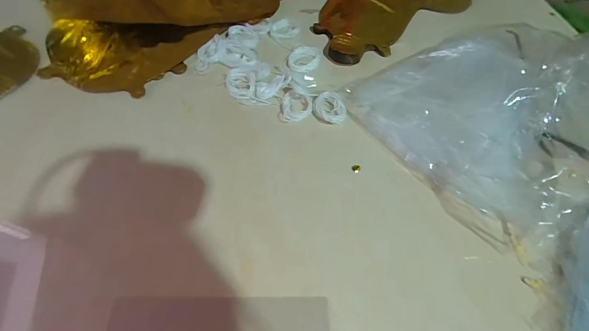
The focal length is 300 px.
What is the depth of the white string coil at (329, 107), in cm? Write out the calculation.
Opposite edges: (312, 107), (345, 108)
True size ≈ 3.7 cm
Apparent size = √((345 − 312)² + (108 − 107)²) = 33 px
Depth = focal length × true size / apparent size = 300 × 3.7 / 33 = 33.6 cm
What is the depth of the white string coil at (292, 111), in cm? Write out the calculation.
Opposite edges: (280, 106), (312, 106)
True size ≈ 3.5 cm
Apparent size = 312 − 280 = 32 px
Depth = focal length × true size / apparent size = 300 × 3.5 / 32 = 32.8 cm
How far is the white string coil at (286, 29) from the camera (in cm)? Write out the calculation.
Opposite edges: (269, 29), (299, 30)
True size ≈ 3.9 cm
Apparent size = √((299 − 269)² + (30 − 29)²) = 30 px
Depth = focal length × true size / apparent size = 300 × 3.9 / 30 = 39.0 cm
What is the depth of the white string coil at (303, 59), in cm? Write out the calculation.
Opposite edges: (287, 59), (320, 59)
True size ≈ 4.0 cm
Apparent size = 320 − 287 = 33 px
Depth = focal length × true size / apparent size = 300 × 4.0 / 33 = 36.4 cm
